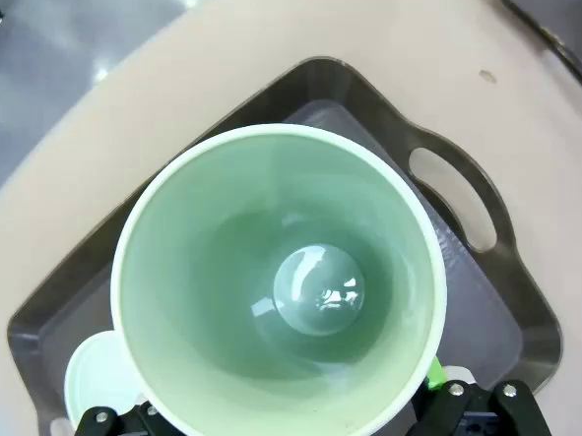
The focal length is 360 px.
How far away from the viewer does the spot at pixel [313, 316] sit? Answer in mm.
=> Roughly 180 millimetres.
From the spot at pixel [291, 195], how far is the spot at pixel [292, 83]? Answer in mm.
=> Roughly 155 millimetres.
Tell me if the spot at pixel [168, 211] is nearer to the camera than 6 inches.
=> Yep.
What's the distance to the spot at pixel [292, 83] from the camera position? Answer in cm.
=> Roughly 24.8 centimetres.
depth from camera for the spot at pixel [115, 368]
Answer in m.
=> Roughly 0.217 metres.
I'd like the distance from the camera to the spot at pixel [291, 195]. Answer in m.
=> Roughly 0.123 metres.
